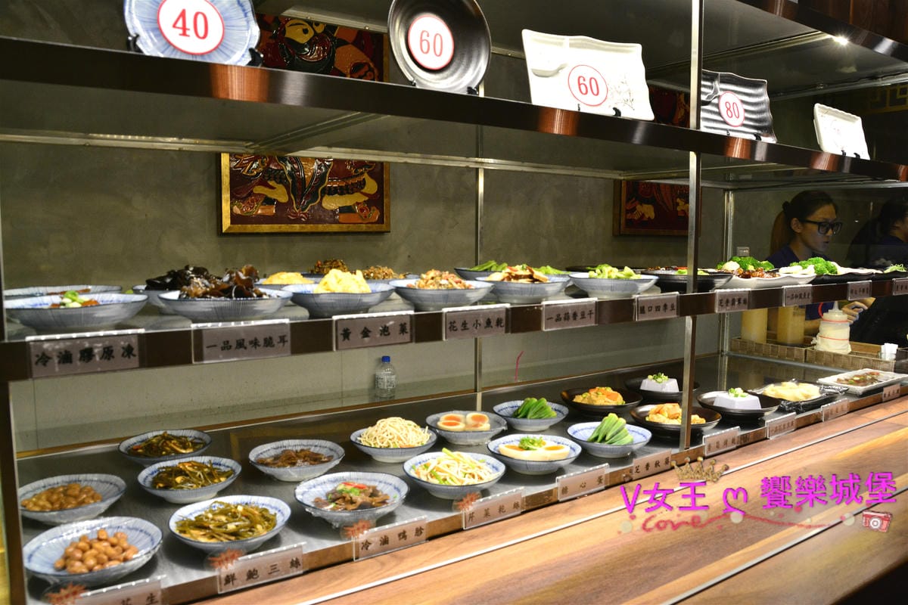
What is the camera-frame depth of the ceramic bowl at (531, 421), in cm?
147.4
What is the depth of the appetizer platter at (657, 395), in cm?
169.3
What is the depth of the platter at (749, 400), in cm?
157.1
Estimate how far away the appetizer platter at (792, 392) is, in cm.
154.1
